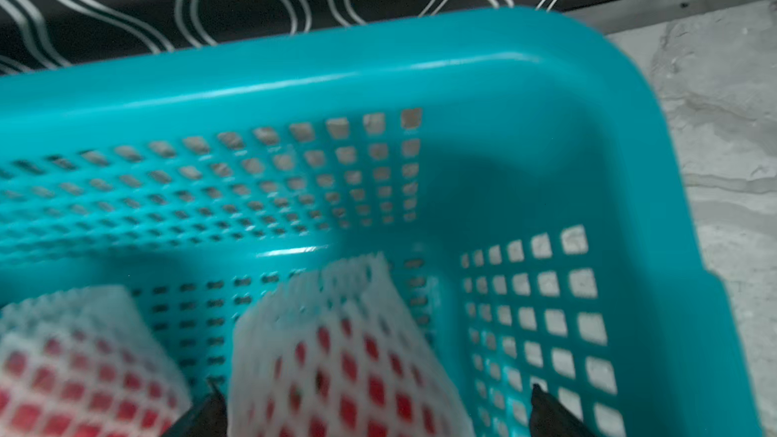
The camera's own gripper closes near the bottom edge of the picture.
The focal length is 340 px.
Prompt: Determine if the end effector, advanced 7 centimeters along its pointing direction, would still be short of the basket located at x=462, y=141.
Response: No.

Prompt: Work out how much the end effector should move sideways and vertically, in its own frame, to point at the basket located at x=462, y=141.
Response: 24 millimeters to the right, 63 millimeters up.

